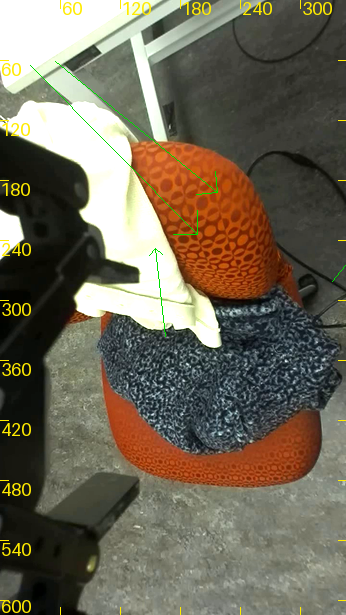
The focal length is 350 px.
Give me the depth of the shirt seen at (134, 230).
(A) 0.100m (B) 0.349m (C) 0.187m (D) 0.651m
(B) 0.349m
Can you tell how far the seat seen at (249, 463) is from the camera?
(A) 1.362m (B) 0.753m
(B) 0.753m
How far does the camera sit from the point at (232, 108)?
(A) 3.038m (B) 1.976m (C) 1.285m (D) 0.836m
(C) 1.285m
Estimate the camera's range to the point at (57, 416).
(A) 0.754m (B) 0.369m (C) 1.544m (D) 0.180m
(C) 1.544m
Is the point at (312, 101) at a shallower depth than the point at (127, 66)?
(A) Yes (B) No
(A) Yes
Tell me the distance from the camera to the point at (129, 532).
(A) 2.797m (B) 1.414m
(B) 1.414m
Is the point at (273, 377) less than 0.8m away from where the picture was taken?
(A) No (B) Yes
(B) Yes
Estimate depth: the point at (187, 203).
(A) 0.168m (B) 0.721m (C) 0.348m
(C) 0.348m
